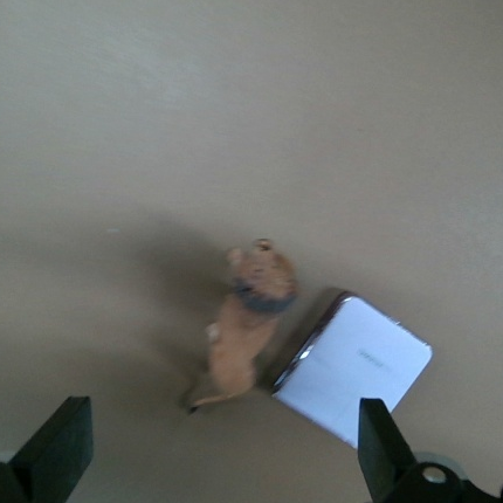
**Question:** For a viewer looking at a mirror reflection of this photo, which item sits on the left-hand side, the pale phone or the lion statue?
[A] the lion statue
[B] the pale phone
**Answer:** B

**Question:** Pushing it toward the image centre, which direction does the pale phone go: right or left?
[A] left
[B] right
**Answer:** A

